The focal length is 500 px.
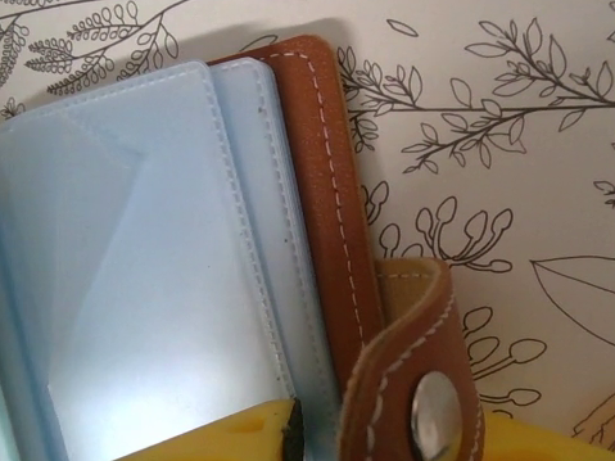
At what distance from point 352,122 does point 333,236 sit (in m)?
0.021

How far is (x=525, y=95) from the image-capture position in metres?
0.078

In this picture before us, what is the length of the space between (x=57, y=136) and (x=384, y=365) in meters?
0.079

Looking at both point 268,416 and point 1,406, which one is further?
point 1,406

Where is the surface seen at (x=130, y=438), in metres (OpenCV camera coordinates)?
(-0.036, 0.042, 0.105)

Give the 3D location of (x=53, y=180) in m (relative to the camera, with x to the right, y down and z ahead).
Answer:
(-0.049, -0.010, 0.100)

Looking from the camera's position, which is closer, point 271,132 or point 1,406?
point 271,132

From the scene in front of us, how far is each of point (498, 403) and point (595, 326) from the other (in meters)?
0.021

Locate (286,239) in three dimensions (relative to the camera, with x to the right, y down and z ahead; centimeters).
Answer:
(-0.3, 0.2, 8.6)

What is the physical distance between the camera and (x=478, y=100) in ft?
0.265

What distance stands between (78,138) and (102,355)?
43mm

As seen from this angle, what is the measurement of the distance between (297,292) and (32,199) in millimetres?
57

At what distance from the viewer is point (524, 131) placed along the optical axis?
7.9 cm

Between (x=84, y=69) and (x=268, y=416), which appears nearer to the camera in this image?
(x=268, y=416)

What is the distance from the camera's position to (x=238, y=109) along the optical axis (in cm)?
8.5

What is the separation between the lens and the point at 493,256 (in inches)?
3.27

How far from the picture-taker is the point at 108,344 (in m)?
0.102

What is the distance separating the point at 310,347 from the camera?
0.286 feet

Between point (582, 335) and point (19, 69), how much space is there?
0.413 feet

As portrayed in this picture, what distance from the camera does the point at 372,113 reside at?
8.7 cm

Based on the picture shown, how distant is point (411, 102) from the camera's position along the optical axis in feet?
0.278
